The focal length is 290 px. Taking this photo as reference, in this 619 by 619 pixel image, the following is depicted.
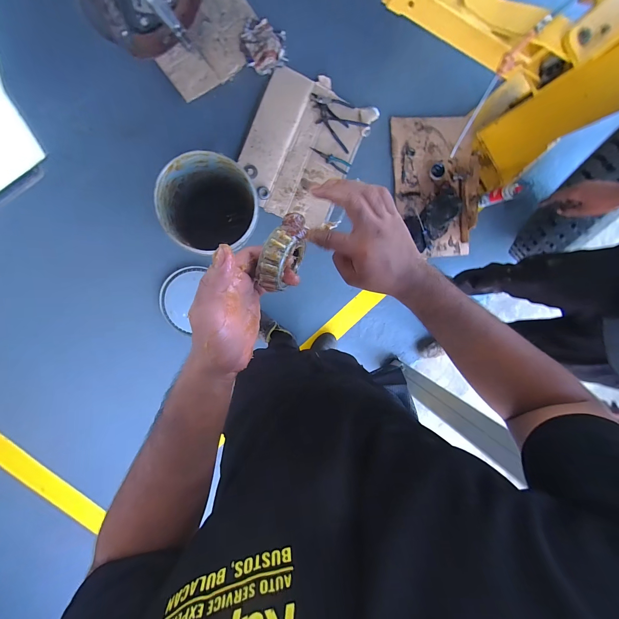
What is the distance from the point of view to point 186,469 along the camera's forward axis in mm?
278

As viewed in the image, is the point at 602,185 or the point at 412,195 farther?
the point at 412,195

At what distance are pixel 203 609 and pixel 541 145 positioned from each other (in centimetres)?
181.4

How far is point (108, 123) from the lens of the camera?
3.982 feet

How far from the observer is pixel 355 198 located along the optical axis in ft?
0.963

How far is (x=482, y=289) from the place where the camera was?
105.4 cm

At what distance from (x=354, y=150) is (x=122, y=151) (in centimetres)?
105.0

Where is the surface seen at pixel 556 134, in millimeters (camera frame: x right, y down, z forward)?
(1044, -741, 1217)

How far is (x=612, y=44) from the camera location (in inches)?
35.16

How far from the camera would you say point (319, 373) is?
1.928ft

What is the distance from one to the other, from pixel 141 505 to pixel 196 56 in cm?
160.0

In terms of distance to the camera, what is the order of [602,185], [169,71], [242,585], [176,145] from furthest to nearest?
[176,145] > [169,71] > [602,185] > [242,585]

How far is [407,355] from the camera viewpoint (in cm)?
147.2

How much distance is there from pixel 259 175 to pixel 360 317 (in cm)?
80.7

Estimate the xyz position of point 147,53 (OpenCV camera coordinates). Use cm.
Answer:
(-45.3, -71.4, 80.4)

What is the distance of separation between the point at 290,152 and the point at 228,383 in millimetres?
1275

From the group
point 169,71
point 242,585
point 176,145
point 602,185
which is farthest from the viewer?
point 176,145

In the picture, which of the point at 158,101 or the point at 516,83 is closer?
the point at 158,101

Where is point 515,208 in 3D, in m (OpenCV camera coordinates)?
(1.018, -0.498, 1.419)

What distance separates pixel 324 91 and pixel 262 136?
1.146ft

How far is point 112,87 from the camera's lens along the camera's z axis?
1.165 metres

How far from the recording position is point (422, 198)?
4.606 feet
